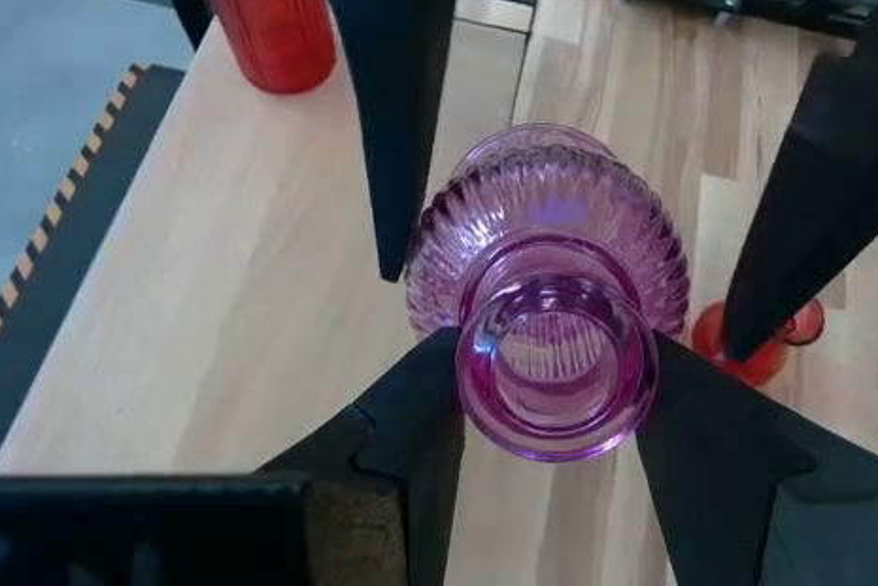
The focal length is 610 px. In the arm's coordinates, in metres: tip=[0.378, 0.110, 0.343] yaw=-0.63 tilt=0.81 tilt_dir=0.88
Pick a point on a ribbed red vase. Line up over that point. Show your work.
Ribbed red vase: at (267, 10)
Going straight down, the gripper lands at: (556, 357)
Offset right in the image: about -0.123 m
Offset up in the image: about 0.221 m
Image right, in the arm's axes = (cos(yaw), sin(yaw)) = (cos(-0.63), sin(-0.63)) = (0.808, -0.589)
Image up, in the arm's axes = (-sin(yaw), cos(yaw)) = (0.589, 0.808)
Move = offset right * image right + offset up * image up = -0.123 * (0.808, -0.589) + 0.221 * (0.589, 0.808) = (0.031, 0.251) m
New position = tip + move = (0.378, 0.110) + (0.031, 0.251) = (0.409, 0.361) m
Distance to move = sqrt(0.031^2 + 0.251^2) = 0.253 m
Lined up before moving (within 0.02 m)? 0.253 >= 0.02, so no
